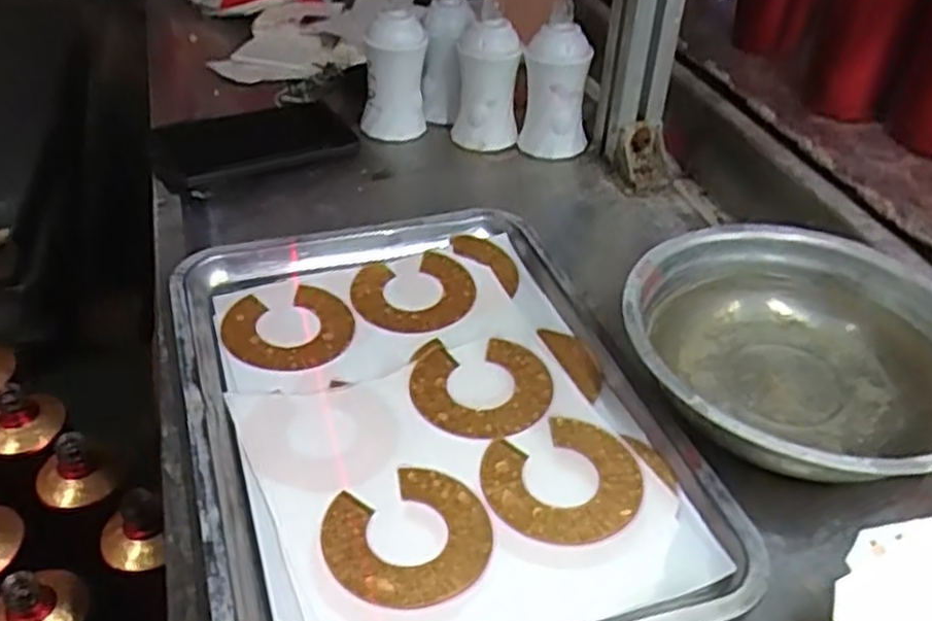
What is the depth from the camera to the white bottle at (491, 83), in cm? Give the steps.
Edges: (493, 0), (482, 153)
Real size across the view ~ 13.5 cm
Size in the image = sqrt((493 - 482)**2 + (153 - 0)**2) = 153 px
Focal length ~ 800 px
Distance from the camera = focal length * real size / size in the image = 800 * 13.5 / 153 = 70.6 cm
